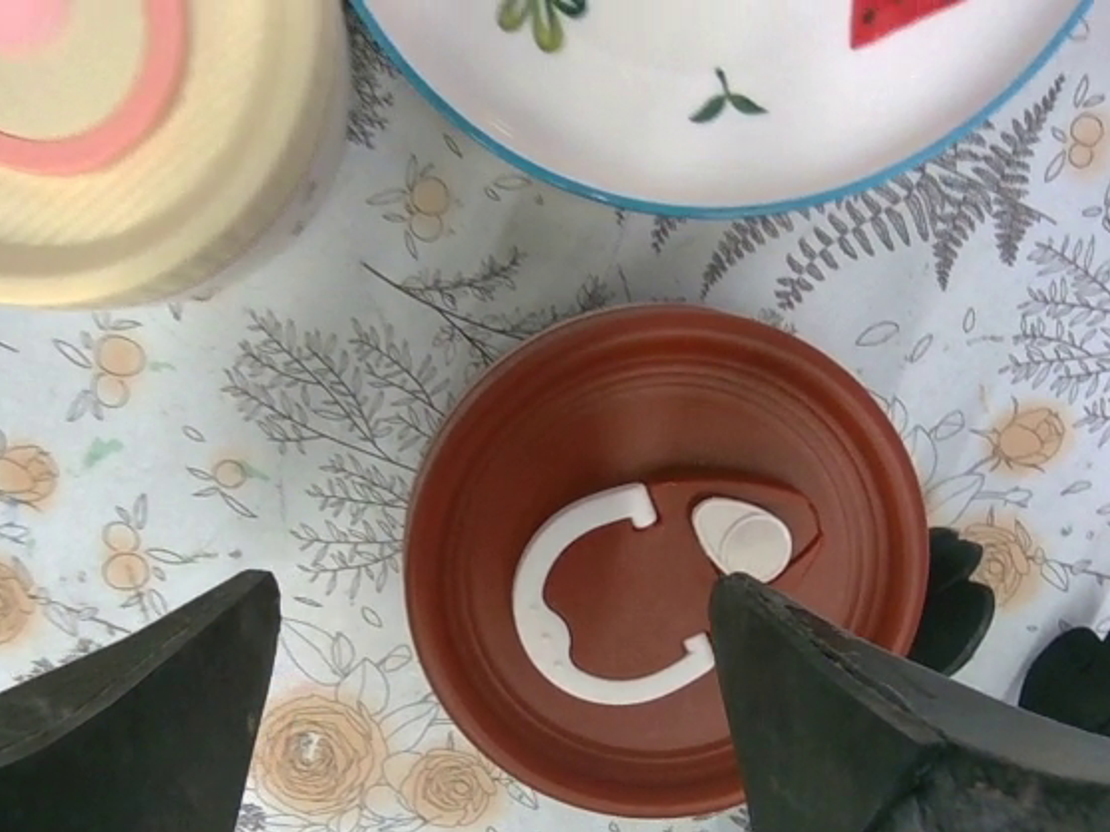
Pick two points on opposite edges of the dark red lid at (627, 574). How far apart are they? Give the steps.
Physical size ≈ 11.2 cm
Opposite edges: (457, 727), (850, 375)
Size in pixels = √((850 - 457)² + (727 - 375)²) = 528 px
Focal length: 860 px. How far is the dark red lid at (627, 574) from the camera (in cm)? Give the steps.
Distance from the camera = focal length · physical size / size in pixels = 860 · 11.2 / 528 = 18.2 cm
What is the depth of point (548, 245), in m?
0.230
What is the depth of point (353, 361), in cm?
23.5
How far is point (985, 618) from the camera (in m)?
0.207
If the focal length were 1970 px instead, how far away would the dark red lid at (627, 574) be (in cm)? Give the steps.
Distance from the camera = focal length · physical size / size in pixels = 1970 · 11.2 / 528 = 41.8 cm
